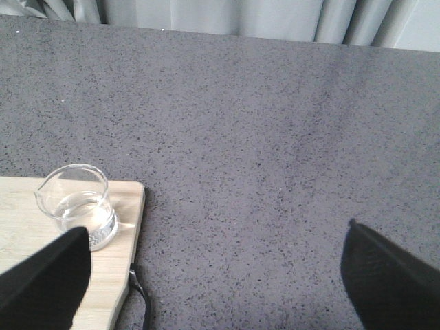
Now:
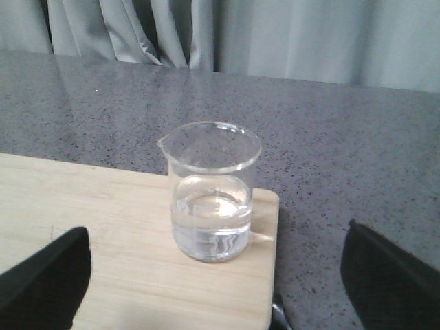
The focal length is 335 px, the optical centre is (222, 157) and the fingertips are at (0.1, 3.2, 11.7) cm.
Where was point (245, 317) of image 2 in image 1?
[110, 286]
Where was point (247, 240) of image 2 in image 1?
[116, 230]
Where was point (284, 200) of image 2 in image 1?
[153, 181]
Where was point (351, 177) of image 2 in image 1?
[206, 152]
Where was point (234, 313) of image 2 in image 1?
[104, 284]
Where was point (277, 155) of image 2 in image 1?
[153, 135]
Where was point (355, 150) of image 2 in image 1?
[214, 122]
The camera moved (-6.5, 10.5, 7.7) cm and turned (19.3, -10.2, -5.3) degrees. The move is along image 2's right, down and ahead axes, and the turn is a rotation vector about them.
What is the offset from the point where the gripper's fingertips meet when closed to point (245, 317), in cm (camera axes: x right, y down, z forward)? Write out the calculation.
Match in image 1: (110, 286)
Lens distortion: small
With the camera's turn undone = (110, 286) rotated by (-19.3, 10.2, 5.3) degrees = (139, 419)
Parallax in x = 139 - 245 = -106 px
Pixels from centre = 139 - 222 = -83 px
Depth = (focal length · move right - pixels from centre · move ahead) / parallax = (335 · (-6.5) - (-83) · 7.7) / (-106) = (-2177.5 - (-639.1)) / (-106) = -1538.4 / (-106) = 14.5 cm
Right of the camera = (x - centre x) · depth / focal length = (245 - 222) · 14.5 / 335 = 1.0 cm
Down from the camera = (y - centre y) · depth / focal length = (317 - 157) · 14.5 / 335 = 6.9 cm
Offset = (right, down, depth) - fingertips = (1.0, 6.9, 14.5) - (0.1, 3.2, 11.7) = (0.9, 3.7, 2.8) cm
Between the fingers? no
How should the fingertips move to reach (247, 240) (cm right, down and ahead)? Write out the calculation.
Match in image 1: (116, 230)
Lens distortion: small
With the camera's turn undone = (116, 230) rotated by (-19.3, 10.2, 5.3) degrees = (157, 347)
Parallax in y = 347 - 240 = 107 px
Pixels from centre = 347 - 157 = 190 px
Depth = (focal length · move down - pixels from centre · move ahead) / parallax = (335 · 10.5 - 190 · 7.7) / 107 = (3517.5 - 1463) / 107 = 2054.5 / 107 = 19.2 cm
Right of the camera = (x - centre x) · depth / focal length = (247 - 222) · 19.2 / 335 = 1.4 cm
Down from the camera = (y - centre y) · depth / focal length = (240 - 157) · 19.2 / 335 = 4.8 cm
Offset = (right, down, depth) - fingertips = (1.4, 4.8, 19.2) - (0.1, 3.2, 11.7) = (1.3, 1.6, 7.5) cm
Between the fingers? no
